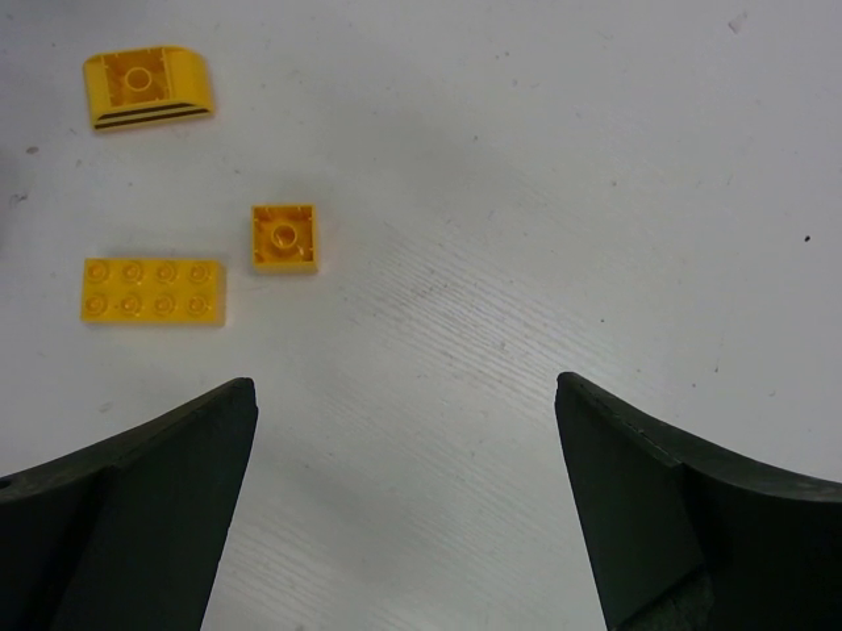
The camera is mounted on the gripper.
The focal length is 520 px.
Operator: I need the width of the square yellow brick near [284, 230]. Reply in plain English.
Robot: I'd estimate 3.4 centimetres.
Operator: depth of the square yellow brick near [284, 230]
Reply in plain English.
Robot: That's 26.7 centimetres.
